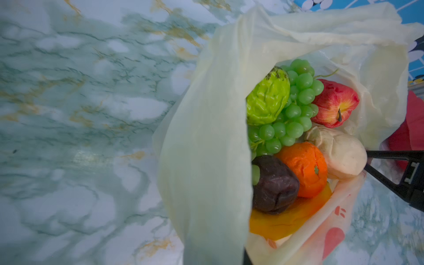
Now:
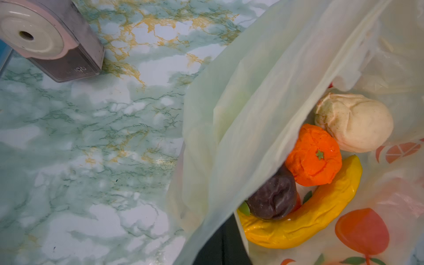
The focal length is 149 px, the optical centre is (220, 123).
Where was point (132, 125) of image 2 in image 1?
[54, 68]
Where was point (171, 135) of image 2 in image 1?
[124, 92]
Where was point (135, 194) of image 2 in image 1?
[55, 172]
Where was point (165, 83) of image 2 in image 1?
[117, 22]
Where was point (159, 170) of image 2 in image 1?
[103, 137]
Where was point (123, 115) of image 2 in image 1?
[35, 49]
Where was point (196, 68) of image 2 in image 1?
[163, 17]
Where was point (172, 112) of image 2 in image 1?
[126, 63]
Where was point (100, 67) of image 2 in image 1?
out of view
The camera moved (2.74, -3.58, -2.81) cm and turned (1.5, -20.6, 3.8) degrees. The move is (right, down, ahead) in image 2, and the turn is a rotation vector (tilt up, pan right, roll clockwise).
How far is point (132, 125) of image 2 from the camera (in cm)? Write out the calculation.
In image 1: (54, 68)
Lens distortion: small, but non-square pixels can throw off triangulation
Depth ≈ 20.6 cm
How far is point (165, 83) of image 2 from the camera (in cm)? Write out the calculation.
In image 1: (117, 22)
Lens distortion: small, but non-square pixels can throw off triangulation
Depth ≈ 22.2 cm
